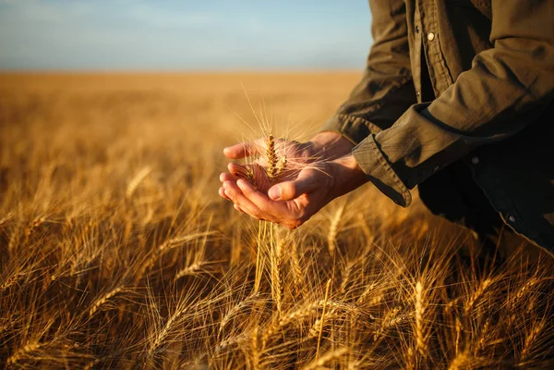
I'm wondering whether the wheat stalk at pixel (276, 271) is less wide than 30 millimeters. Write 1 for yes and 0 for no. 1
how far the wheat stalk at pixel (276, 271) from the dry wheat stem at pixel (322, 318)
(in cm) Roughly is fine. Roughly 11 centimeters.
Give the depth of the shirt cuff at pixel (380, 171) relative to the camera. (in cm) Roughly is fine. Roughly 68 centimeters.
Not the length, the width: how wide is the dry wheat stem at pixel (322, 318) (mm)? Roughly 4 millimeters.
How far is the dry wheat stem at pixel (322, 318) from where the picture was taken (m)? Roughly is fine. Roughly 0.64 meters.
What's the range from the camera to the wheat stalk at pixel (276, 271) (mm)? Roughly 722 millimeters.
